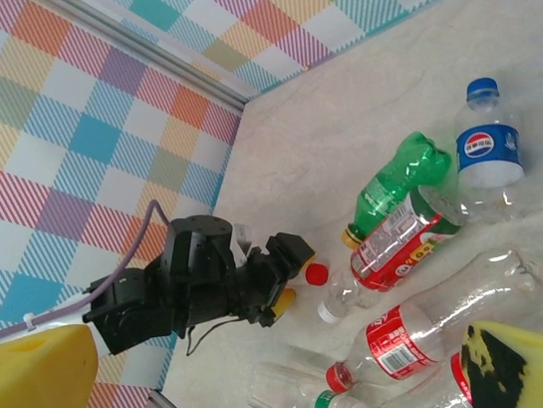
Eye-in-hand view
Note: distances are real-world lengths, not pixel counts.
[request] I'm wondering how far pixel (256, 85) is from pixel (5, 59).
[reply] The real-world distance between pixel (5, 59) and pixel (256, 85) is approximately 53 cm.
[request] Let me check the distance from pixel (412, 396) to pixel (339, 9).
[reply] The 3D distance between pixel (412, 396) and pixel (339, 9) comes to 60 cm.
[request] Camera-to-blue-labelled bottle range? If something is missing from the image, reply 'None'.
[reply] Seen from the camera, the blue-labelled bottle lies at a depth of 37 cm.
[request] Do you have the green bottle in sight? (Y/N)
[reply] Y
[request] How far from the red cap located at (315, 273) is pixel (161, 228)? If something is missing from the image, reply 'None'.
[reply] Straight-line distance, pixel (161, 228) to the red cap located at (315, 273): 48 cm.
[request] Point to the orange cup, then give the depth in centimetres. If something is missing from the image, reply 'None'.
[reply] None
